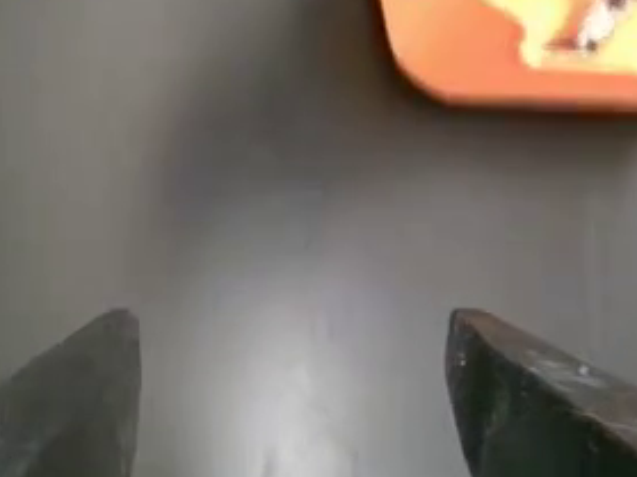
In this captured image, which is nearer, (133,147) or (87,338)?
(87,338)

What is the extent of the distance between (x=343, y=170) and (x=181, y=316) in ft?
0.243

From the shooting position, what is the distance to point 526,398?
0.281 ft

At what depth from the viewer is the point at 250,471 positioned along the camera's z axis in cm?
20.7

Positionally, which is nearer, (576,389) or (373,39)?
(576,389)

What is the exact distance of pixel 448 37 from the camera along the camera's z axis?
0.236 meters

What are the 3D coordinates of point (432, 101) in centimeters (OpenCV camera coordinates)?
(3.9, -4.9, 26.9)

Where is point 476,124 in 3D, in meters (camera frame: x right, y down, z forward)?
(0.054, -0.040, 0.272)

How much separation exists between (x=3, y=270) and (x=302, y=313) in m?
0.089

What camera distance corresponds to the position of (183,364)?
8.31 inches

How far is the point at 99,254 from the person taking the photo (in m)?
0.214

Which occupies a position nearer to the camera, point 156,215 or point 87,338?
point 87,338

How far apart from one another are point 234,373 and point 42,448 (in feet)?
0.495

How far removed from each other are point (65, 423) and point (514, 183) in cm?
22.0

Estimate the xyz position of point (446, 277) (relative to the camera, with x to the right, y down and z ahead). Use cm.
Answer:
(4.0, 1.2, 24.6)

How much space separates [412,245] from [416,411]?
53 mm

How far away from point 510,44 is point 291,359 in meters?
0.114

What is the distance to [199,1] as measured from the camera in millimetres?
255

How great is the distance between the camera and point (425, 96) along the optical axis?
0.269m

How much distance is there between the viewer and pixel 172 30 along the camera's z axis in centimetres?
24.7

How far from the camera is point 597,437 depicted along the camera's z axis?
0.074m
